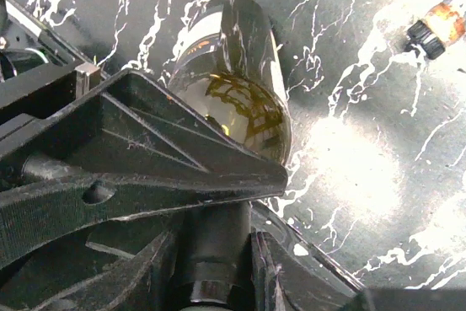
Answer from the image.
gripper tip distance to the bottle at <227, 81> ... 7.3 cm
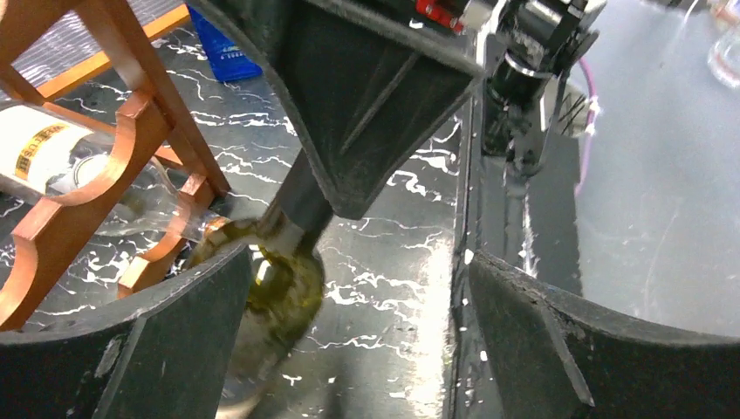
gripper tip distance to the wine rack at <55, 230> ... 19.7 cm
